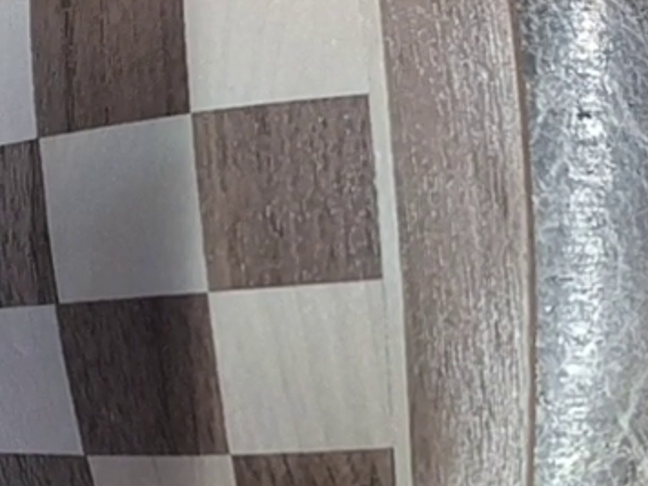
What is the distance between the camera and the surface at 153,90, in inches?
4.0 inches.
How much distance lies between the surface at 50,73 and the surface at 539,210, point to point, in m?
0.099 metres.
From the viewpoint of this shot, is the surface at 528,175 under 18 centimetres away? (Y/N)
Y.
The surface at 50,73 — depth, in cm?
10.3 centimetres.
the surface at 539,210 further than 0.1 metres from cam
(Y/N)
Y.
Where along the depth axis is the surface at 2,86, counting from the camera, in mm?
104 millimetres.
